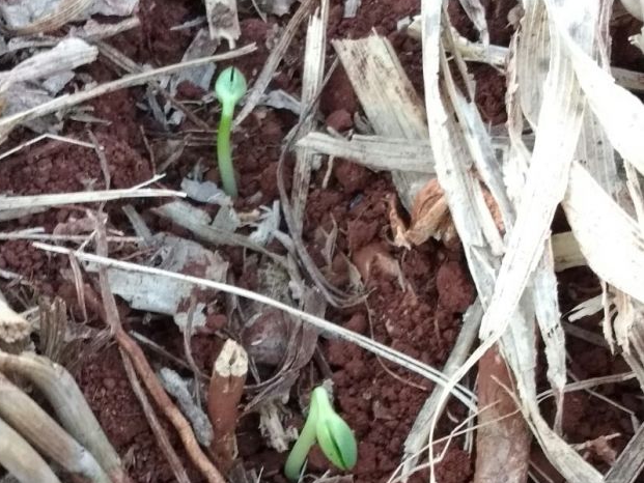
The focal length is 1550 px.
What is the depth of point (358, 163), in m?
0.51
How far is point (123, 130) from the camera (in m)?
0.52
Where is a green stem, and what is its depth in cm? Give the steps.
Location: (226, 153)
Edge pixels: (224, 108), (231, 199)
Span in pixels = sqrt((231 - 224)**2 + (199 - 108)**2) = 91 px
Actual span ~ 3.1 cm
Distance = focal length * actual span / span in pixels = 1550 * 3.1 / 91 = 52.8 cm
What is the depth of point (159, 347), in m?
0.49
